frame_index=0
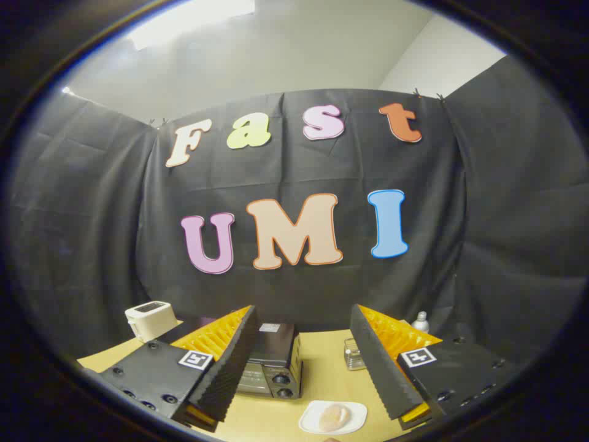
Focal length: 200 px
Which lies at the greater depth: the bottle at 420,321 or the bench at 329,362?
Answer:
bench
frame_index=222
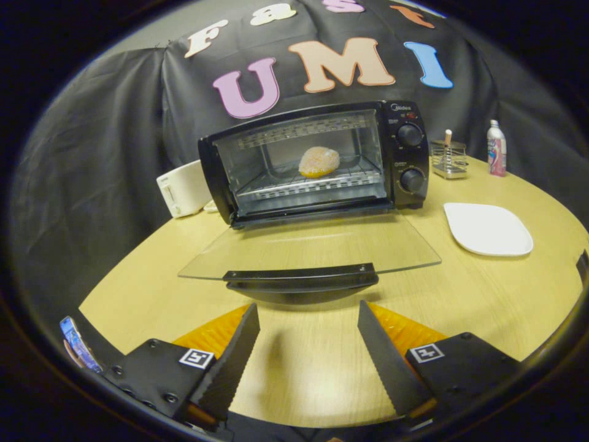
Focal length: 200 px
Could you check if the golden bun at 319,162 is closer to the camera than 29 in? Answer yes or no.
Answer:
yes
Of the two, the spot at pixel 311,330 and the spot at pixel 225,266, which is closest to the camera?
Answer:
spot at pixel 311,330
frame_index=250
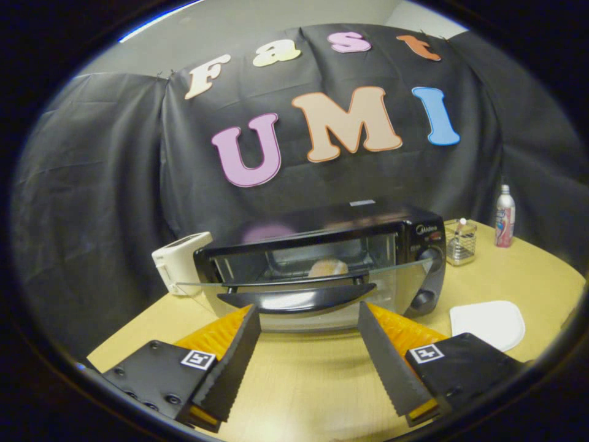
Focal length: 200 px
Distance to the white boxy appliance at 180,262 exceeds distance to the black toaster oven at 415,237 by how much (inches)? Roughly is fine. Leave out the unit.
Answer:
11
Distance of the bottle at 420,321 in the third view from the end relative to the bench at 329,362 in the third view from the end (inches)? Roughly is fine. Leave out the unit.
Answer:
13
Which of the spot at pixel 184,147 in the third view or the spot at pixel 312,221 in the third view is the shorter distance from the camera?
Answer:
spot at pixel 312,221 in the third view
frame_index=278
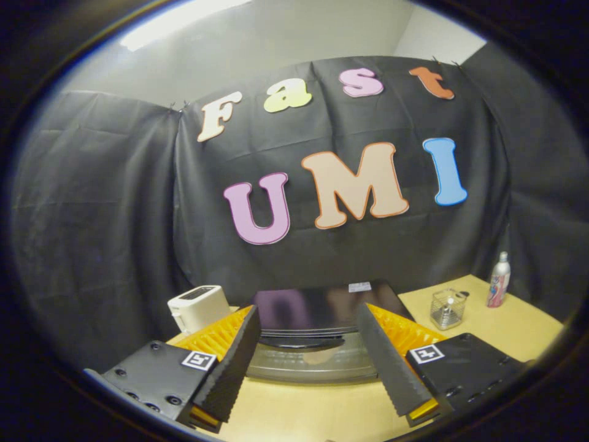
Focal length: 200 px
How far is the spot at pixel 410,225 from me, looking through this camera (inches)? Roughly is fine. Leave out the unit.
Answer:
25
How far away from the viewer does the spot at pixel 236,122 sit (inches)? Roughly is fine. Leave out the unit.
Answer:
34
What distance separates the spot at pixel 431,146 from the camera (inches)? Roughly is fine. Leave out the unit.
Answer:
24
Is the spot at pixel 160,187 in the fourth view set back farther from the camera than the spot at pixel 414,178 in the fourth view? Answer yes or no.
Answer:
yes
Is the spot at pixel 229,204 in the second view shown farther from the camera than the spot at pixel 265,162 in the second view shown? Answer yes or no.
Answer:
no
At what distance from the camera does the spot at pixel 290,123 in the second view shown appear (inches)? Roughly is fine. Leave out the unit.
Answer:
10
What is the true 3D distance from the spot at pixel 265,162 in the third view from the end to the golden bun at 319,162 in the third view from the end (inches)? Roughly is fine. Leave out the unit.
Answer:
7
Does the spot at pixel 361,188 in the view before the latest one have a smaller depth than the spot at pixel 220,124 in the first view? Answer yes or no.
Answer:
yes
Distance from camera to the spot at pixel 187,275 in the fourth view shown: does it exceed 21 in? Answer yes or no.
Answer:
yes
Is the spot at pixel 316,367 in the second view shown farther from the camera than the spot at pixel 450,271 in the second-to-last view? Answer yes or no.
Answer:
no
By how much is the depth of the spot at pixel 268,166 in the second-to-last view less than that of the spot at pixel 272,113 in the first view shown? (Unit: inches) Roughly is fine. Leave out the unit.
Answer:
6
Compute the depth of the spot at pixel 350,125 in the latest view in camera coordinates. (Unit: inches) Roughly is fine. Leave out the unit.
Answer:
27
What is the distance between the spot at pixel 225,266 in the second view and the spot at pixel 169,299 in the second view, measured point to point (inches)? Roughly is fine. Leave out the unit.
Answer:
4
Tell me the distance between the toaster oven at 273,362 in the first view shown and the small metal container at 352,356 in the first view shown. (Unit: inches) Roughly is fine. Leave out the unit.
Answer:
11
